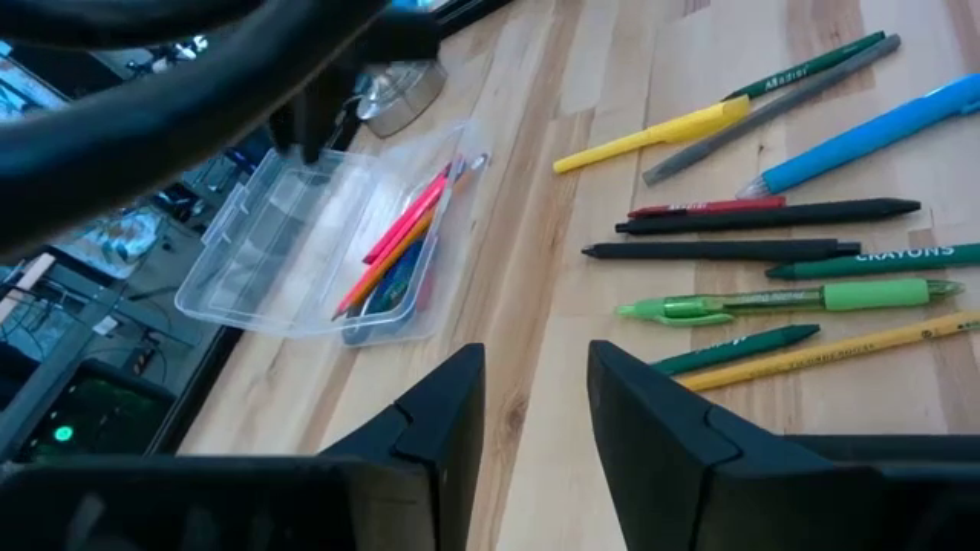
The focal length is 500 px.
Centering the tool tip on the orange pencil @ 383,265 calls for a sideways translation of 10.5 centimeters left.
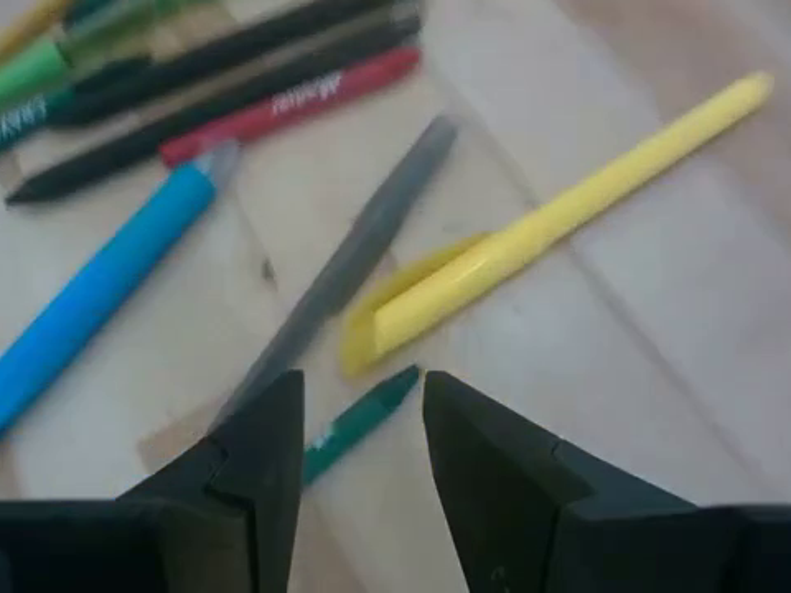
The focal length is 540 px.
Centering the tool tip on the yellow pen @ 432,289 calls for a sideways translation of 1.9 centimeters right.
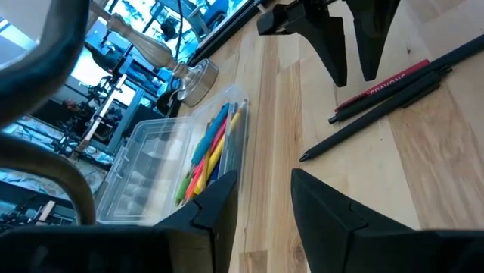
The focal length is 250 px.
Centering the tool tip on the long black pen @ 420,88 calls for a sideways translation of 13.3 centimeters right.
